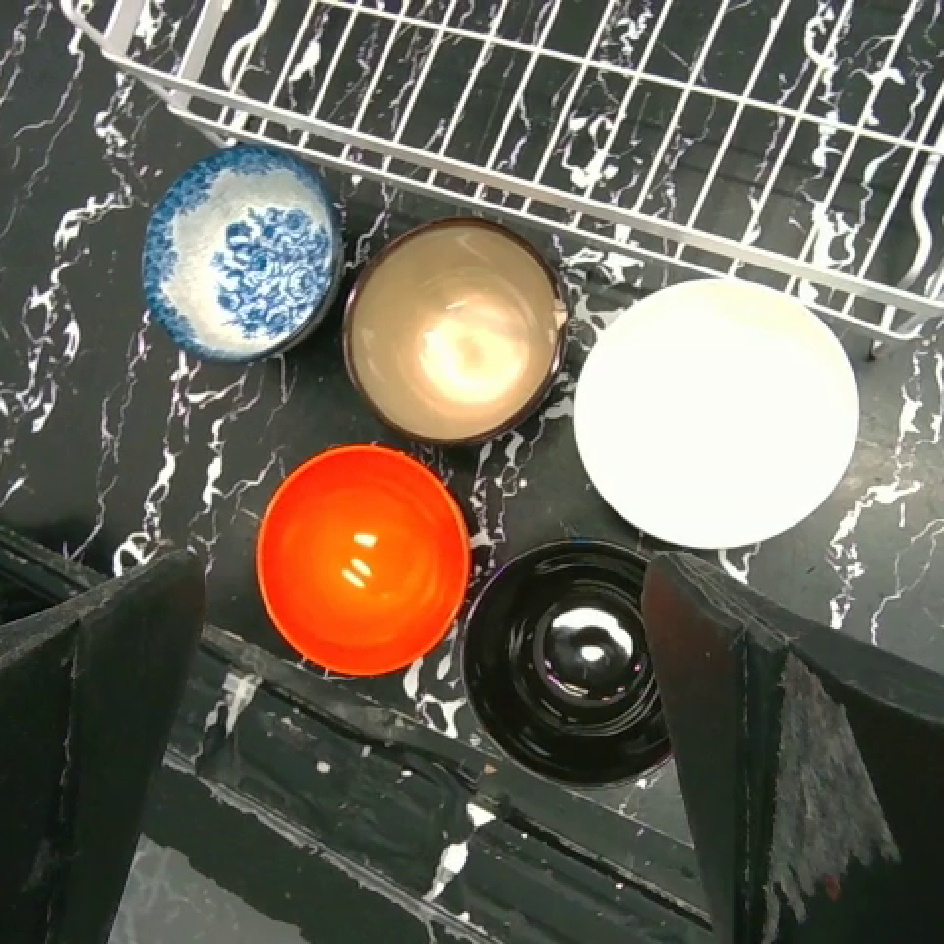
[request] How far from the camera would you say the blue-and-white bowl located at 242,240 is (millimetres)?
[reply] roughly 456mm
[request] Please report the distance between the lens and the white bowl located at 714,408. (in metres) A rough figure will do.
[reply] roughly 0.34m
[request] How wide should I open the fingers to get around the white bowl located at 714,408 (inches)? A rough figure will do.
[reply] roughly 5in
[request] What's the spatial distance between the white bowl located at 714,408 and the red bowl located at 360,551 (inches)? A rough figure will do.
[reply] roughly 8in
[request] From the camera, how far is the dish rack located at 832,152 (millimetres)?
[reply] roughly 384mm
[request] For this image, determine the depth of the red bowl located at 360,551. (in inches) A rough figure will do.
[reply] roughly 16in
